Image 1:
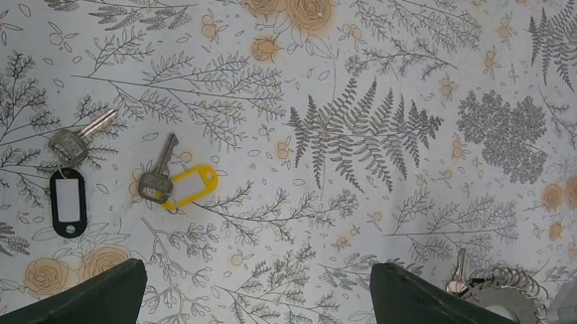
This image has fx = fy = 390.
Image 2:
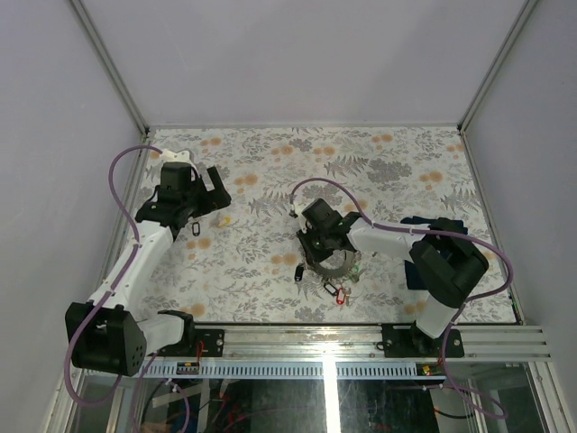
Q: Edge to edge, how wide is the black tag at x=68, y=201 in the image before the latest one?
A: 22mm
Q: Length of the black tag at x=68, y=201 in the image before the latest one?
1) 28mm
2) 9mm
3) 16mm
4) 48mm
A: 4
